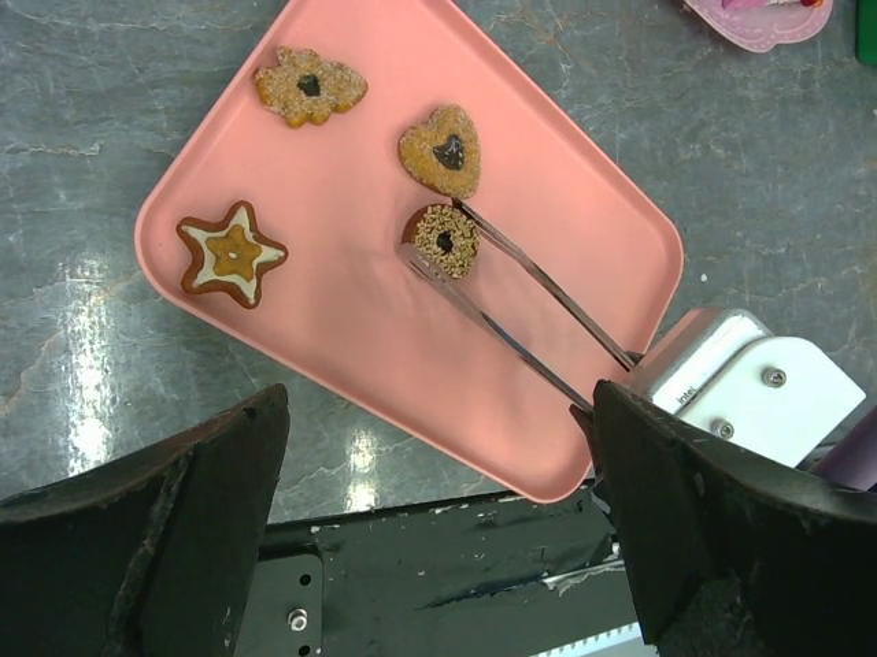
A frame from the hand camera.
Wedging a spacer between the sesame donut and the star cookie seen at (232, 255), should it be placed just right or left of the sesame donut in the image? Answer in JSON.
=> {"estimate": "left"}
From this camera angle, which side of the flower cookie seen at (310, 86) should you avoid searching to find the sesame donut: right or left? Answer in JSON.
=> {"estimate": "left"}
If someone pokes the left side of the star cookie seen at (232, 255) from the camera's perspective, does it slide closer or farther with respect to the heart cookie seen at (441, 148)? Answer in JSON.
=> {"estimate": "closer"}
